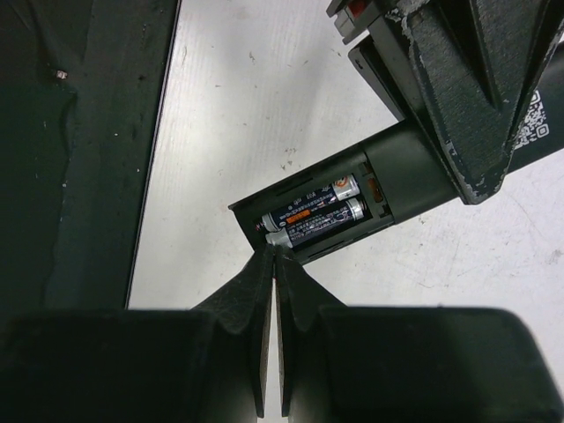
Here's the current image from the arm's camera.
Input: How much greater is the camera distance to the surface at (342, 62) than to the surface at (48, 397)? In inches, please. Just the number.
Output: 11.3
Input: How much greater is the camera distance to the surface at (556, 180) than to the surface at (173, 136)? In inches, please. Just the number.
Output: 2.7
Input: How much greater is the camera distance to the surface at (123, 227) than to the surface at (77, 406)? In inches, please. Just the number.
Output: 11.0
